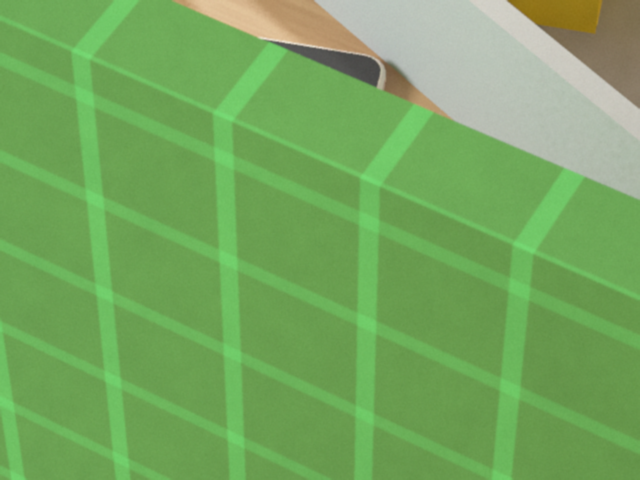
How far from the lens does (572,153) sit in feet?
3.53

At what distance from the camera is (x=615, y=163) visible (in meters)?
1.05

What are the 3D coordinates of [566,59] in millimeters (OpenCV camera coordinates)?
(94, -69, 1058)

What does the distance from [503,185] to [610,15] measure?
693 millimetres

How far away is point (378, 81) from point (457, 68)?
42 mm

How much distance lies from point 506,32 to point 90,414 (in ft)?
1.62

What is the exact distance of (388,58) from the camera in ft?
3.79

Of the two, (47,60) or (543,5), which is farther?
(543,5)

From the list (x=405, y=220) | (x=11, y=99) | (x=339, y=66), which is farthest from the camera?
(x=339, y=66)

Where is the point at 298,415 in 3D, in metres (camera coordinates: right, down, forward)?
(-0.004, 0.035, 0.558)

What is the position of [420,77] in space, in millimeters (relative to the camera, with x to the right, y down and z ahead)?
(41, -67, 1142)

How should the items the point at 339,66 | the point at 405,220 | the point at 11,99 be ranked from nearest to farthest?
the point at 405,220 < the point at 11,99 < the point at 339,66

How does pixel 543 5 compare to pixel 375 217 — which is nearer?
pixel 375 217

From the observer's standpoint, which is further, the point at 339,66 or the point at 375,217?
the point at 339,66

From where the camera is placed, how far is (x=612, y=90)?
1.05 m

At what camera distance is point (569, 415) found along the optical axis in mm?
508

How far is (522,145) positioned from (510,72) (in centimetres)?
3.7

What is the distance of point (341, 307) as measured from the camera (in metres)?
0.52

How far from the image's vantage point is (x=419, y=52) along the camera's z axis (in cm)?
113.1

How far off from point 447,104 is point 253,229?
62.2cm

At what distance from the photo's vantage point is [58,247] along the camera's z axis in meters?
0.56

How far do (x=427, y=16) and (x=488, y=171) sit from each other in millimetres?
625

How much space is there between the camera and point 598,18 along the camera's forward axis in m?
1.17
